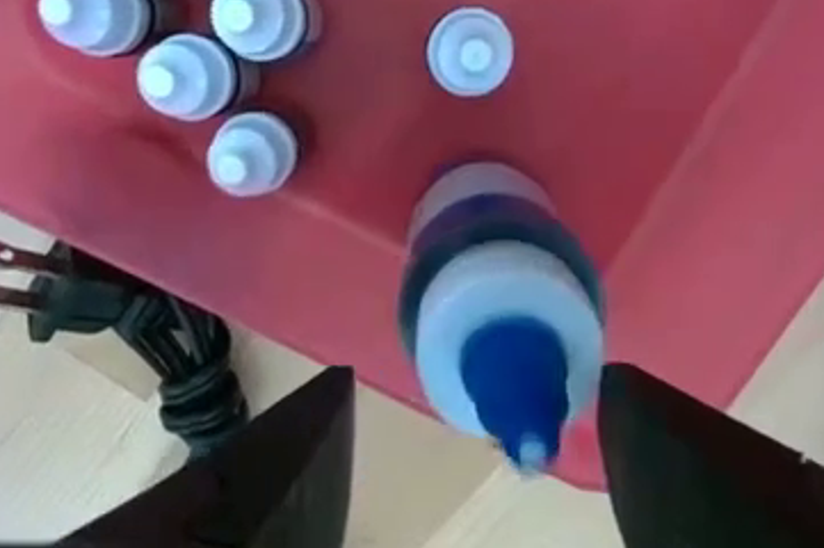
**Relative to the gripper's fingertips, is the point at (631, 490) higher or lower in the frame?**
lower

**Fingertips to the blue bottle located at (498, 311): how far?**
about 0.013 m

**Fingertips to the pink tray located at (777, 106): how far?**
about 0.129 m

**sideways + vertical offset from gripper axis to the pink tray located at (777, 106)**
0.082 m to the right and 0.031 m up

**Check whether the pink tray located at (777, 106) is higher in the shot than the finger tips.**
yes

